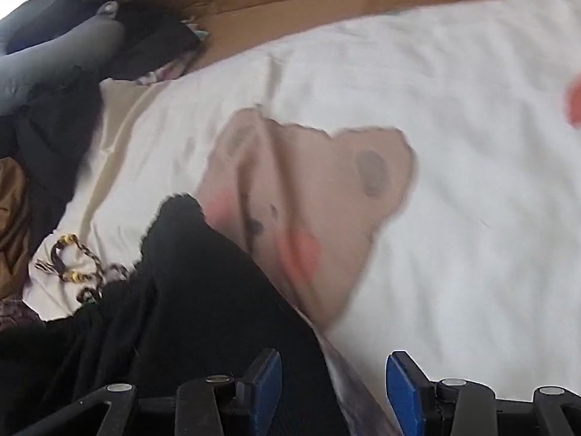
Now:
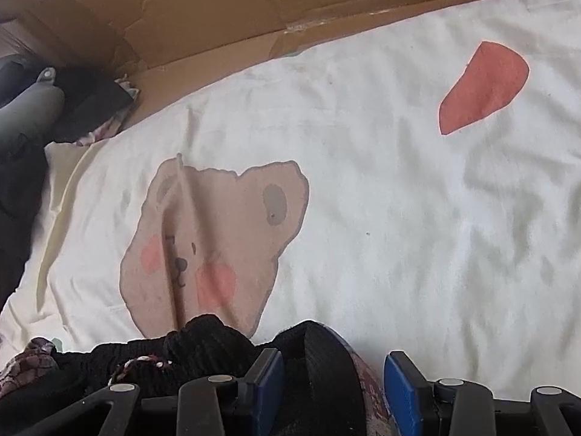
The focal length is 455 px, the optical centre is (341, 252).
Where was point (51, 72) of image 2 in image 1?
[113, 6]
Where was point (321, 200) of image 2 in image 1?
[428, 176]
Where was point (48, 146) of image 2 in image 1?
[104, 82]
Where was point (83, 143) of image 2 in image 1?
[143, 83]
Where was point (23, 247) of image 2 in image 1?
[67, 186]
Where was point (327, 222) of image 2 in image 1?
[436, 202]
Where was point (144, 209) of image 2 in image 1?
[211, 160]
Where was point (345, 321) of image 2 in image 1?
[453, 318]
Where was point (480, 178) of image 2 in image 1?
out of view
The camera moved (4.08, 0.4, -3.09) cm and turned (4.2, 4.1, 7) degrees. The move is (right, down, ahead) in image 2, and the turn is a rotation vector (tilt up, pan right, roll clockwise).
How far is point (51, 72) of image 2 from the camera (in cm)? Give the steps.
In image 1: (113, 6)
Lens distortion: too large to triangulate
Depth ≈ 59.3 cm
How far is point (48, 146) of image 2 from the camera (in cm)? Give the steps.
In image 1: (104, 82)
Lens distortion: too large to triangulate
Depth ≈ 51.1 cm
